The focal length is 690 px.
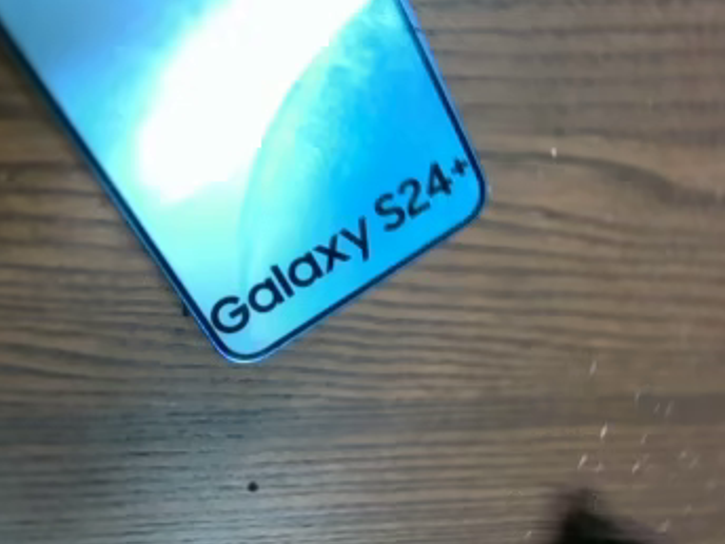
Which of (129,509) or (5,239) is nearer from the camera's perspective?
(5,239)

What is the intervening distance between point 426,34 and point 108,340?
0.341 feet

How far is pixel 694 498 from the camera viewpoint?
0.776 feet

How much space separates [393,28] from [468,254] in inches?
2.41

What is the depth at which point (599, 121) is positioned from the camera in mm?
187

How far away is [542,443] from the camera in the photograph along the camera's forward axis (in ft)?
0.686

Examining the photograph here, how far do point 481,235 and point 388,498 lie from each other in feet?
0.257

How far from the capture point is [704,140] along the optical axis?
0.199m

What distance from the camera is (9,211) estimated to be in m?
0.142

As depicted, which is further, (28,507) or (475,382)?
(475,382)

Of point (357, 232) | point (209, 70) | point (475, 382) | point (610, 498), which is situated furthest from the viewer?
point (610, 498)

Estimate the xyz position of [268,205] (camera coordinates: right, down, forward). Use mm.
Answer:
(-21, -15, 153)

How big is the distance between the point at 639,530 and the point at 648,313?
76 mm

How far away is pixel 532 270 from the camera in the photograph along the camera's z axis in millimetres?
192

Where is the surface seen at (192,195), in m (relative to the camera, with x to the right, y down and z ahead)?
(-0.037, -0.017, 0.147)

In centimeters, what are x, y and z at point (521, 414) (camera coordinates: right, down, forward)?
(4.5, 4.1, 20.4)

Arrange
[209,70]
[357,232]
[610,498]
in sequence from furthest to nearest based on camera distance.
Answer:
[610,498]
[357,232]
[209,70]

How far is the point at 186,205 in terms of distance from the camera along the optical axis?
0.482ft

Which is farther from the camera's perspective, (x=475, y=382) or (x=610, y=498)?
(x=610, y=498)

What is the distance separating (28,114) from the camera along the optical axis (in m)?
0.138

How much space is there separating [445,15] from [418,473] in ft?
0.397

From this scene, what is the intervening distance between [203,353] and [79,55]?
0.243ft

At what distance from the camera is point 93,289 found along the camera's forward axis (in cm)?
15.3
